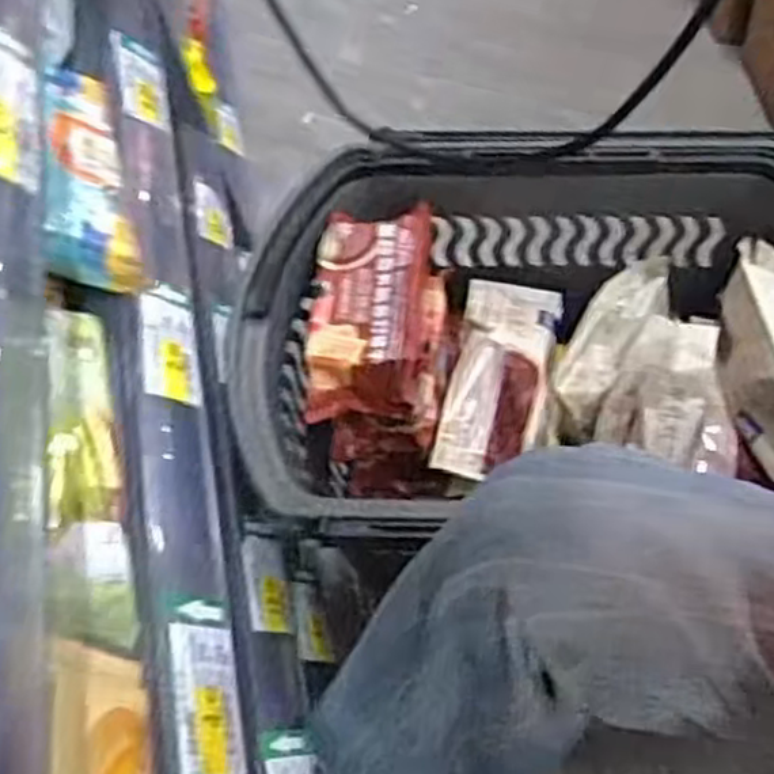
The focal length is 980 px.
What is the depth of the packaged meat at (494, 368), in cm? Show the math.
Opposite edges: (523, 286), (477, 481)
Physical size ≈ 16.9 cm
Size in pixels = √((523 − 477)² + (481 − 286)²) = 200 px
Depth = focal length × physical size / size in pixels = 980 × 16.9 / 200 = 82.8 cm
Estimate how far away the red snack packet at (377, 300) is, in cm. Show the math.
Opposite edges: (374, 221), (360, 413)
Physical size ≈ 15.1 cm
Size in pixels = √((374 − 360)² + (413 − 221)²) = 193 px
Depth = focal length × physical size / size in pixels = 980 × 15.1 / 193 = 76.7 cm
